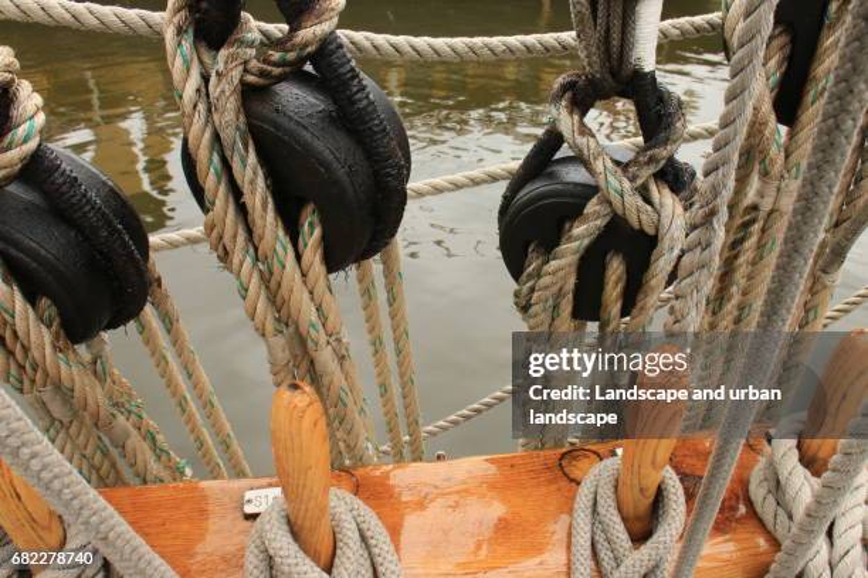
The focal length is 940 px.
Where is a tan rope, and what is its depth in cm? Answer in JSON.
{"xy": [403, 344], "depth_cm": 116.0}
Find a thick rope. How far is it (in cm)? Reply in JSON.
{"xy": [196, 373], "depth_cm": 108.1}
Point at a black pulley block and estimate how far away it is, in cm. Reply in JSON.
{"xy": [315, 160], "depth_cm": 74.0}
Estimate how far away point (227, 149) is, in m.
0.726
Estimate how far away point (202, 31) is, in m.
0.729
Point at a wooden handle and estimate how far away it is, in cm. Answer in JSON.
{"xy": [648, 448], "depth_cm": 72.5}
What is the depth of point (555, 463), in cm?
84.4
